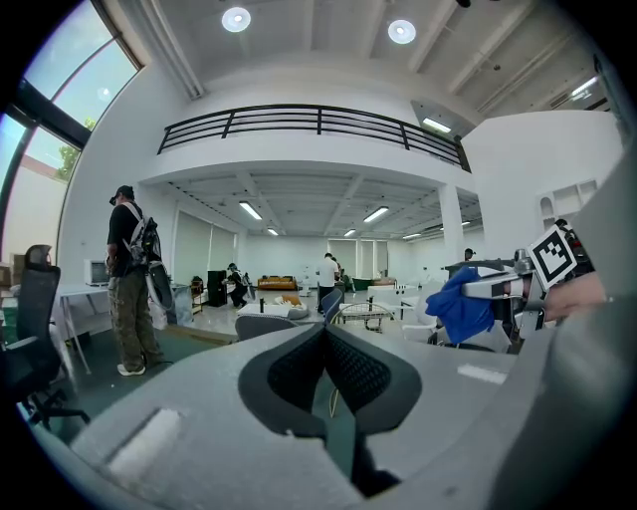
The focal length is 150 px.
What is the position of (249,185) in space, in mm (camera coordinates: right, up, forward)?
(-1308, 1232, 2465)

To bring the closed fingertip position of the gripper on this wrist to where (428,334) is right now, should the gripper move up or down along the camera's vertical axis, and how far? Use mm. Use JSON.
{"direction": "down", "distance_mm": 616}

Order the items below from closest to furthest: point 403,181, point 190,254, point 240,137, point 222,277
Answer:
point 240,137 → point 403,181 → point 190,254 → point 222,277

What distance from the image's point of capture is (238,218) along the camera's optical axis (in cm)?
501.2

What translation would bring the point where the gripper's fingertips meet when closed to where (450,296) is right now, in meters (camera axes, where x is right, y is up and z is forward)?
(0.211, -0.020, 0.095)

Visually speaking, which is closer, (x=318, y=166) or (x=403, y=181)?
(x=318, y=166)

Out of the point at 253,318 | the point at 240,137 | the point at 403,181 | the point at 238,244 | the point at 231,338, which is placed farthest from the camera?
the point at 238,244

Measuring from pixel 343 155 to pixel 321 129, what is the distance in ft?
2.275

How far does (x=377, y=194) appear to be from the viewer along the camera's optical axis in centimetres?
312.3

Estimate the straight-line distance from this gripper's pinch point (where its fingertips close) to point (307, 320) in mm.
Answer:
3576

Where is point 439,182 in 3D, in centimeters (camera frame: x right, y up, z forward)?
(189.8, 113.2, 192.4)

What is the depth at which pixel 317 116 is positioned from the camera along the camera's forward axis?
194.3cm

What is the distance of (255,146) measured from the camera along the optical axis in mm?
1667

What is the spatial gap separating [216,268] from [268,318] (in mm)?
5407

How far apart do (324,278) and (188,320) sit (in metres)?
3.250

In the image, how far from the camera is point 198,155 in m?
1.588

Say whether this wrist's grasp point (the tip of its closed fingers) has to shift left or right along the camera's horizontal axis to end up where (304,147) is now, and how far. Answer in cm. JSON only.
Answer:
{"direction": "left", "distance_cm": 22.9}

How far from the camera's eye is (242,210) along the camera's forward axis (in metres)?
4.256

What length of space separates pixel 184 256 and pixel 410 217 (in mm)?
6761

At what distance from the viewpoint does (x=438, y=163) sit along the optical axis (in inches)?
76.07

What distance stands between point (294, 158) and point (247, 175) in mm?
1109

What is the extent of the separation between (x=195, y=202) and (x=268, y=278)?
4270mm

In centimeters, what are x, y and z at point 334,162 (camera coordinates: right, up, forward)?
(17.7, 115.7, 175.6)

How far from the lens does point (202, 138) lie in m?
1.811

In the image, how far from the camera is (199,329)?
2.294m

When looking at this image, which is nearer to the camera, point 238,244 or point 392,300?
point 392,300

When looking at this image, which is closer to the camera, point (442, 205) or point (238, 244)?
point (442, 205)
